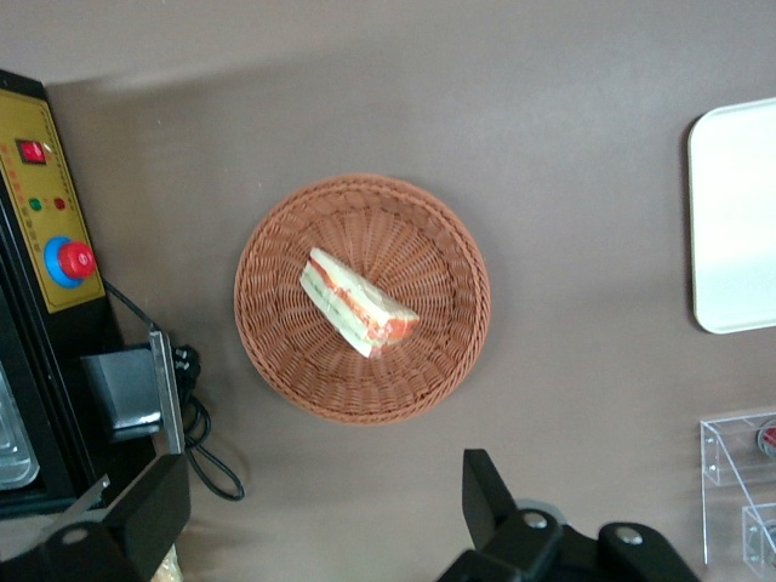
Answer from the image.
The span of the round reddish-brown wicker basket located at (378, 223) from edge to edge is 29.1 centimetres.
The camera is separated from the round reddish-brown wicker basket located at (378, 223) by 55.9 centimetres.
